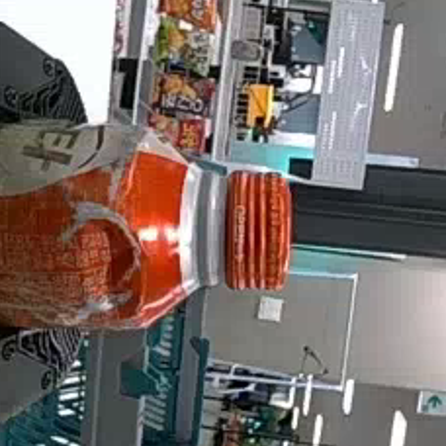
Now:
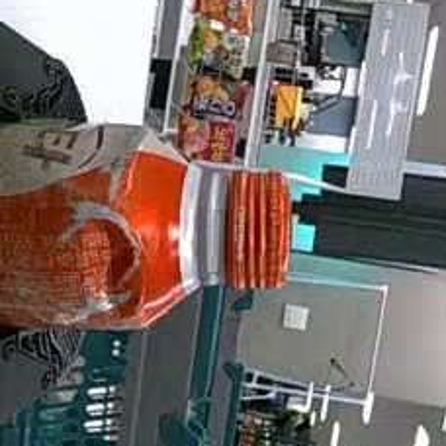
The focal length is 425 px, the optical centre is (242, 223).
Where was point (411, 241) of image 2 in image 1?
[375, 229]
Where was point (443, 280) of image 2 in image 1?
[407, 266]
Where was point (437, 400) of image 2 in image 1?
[408, 382]
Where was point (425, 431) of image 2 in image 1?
[402, 415]
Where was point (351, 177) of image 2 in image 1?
[315, 169]
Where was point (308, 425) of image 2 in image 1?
[291, 420]
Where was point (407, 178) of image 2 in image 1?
[370, 169]
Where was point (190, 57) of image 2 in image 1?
[157, 56]
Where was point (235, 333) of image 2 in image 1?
[200, 309]
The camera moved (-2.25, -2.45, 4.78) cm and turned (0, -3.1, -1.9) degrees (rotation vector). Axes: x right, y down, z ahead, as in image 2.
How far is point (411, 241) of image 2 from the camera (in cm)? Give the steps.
Match in image 1: (375, 229)
Lens distortion: small
Corrected for the turn = (375, 229) rotated by (0, 3.1, 1.9) degrees = (400, 234)
Disparity in x = 400 − 411 = -11 px
Pixels from centre = 400 − 242 = 158 px
Depth = (focal length × move right − pixels from centre × move ahead) ÷ disparity = (425 × (-2.25) − 158 × 4.78) ÷ (-11) = (-956.25 − 755.24) ÷ (-11) = -1711.49 ÷ (-11) = 155.6 cm
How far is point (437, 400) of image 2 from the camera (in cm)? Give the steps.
Match in image 1: (408, 382)
Lens distortion: small
Corrected for the turn = (408, 382) rotated by (0, 3.1, 1.9) degrees = (430, 392)
Disparity in y = 392 − 400 = -8 px, too small to triangulate
Estimated depth ≈ 224.3 cm
